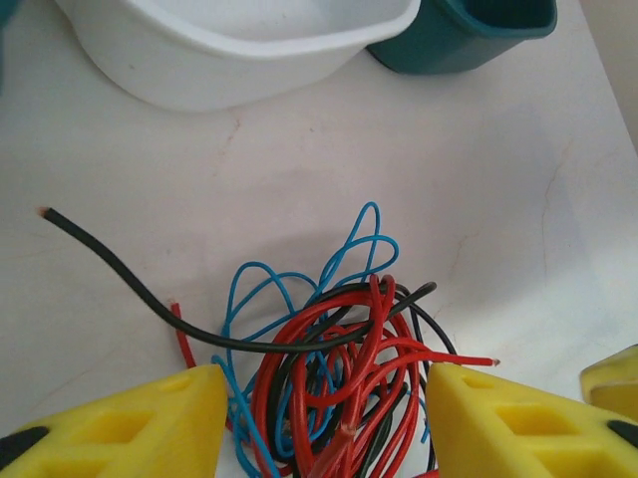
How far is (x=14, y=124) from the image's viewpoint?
14.1 centimetres

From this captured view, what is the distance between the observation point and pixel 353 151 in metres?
0.230

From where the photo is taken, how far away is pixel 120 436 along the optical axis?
0.233ft

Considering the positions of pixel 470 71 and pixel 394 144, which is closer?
pixel 394 144

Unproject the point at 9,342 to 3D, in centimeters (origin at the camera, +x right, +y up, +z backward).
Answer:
(-10.1, -3.4, -12.6)

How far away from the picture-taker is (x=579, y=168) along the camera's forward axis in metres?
0.399

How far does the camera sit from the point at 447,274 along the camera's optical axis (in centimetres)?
24.8

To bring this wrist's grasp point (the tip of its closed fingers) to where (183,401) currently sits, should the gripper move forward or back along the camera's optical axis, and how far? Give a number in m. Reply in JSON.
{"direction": "back", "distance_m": 0.021}

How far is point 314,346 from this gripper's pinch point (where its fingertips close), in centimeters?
4.4

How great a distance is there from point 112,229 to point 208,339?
0.188ft

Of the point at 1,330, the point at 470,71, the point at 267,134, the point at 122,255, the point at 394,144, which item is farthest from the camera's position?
the point at 470,71

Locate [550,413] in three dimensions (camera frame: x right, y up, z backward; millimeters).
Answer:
(41, -31, -69)

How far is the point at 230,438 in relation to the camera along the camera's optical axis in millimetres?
155

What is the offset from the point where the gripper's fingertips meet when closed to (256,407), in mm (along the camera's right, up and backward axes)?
(-24, -25, -44)

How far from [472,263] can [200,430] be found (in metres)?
0.227

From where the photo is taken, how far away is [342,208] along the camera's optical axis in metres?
0.215

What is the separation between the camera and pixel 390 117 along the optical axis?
0.839 feet

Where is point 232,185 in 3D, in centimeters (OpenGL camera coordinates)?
(-4.0, 2.5, -18.3)

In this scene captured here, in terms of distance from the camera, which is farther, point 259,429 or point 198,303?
point 198,303

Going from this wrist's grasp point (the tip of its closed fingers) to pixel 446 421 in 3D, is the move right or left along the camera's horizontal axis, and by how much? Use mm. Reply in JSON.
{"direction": "right", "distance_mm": 25}

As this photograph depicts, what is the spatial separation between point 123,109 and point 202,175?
0.137ft

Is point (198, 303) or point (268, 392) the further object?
point (198, 303)

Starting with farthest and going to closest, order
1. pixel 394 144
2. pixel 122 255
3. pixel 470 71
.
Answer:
1. pixel 470 71
2. pixel 394 144
3. pixel 122 255

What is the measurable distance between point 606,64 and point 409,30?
512 millimetres

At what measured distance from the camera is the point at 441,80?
0.983 ft

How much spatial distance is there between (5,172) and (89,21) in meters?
0.060

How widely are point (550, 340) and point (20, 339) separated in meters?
0.323
